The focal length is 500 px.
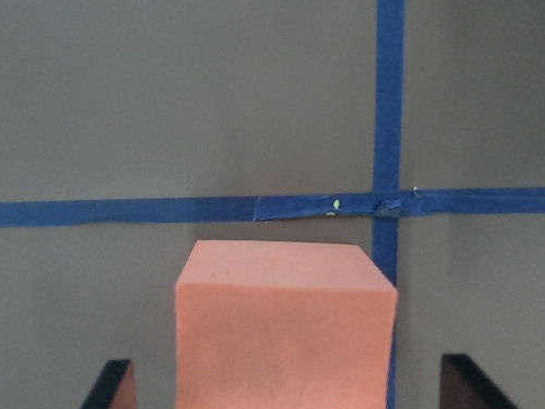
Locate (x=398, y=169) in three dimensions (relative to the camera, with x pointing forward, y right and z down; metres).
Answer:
(0.195, 0.048, -0.014)

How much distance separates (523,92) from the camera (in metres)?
0.193

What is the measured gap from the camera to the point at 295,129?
193 mm

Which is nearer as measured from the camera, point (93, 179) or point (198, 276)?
point (198, 276)

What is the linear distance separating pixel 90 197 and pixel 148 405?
89mm

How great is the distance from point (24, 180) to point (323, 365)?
0.442 feet

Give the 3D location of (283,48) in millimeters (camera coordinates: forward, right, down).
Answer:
(189, 4, -59)

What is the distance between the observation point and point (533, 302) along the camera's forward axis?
0.669 ft

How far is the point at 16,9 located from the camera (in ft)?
0.607

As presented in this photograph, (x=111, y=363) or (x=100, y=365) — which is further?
(x=100, y=365)

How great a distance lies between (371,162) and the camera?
7.68 inches

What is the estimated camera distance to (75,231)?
196 mm

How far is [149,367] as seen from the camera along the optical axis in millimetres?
204

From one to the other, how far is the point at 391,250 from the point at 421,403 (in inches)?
2.53

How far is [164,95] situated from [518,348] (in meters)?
0.171

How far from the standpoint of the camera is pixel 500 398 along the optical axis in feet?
0.402

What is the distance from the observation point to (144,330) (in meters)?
0.202

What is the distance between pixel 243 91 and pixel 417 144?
70 mm

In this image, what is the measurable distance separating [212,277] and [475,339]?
0.395 feet

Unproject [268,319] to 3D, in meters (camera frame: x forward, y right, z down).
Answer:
(0.140, -0.001, 0.032)
